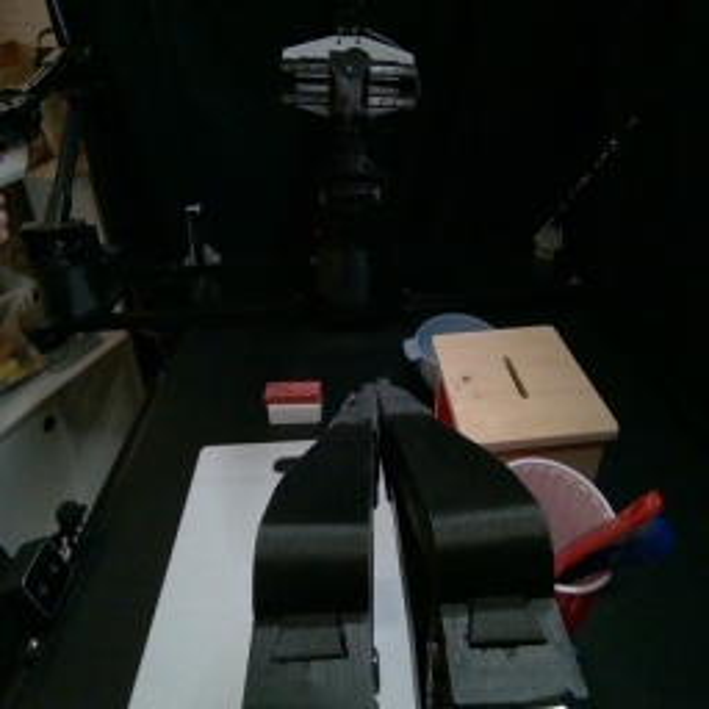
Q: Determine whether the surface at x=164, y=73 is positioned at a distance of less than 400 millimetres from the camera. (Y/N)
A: N
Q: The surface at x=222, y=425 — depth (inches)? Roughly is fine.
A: 23 inches
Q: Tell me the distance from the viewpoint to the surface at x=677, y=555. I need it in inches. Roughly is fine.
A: 18 inches
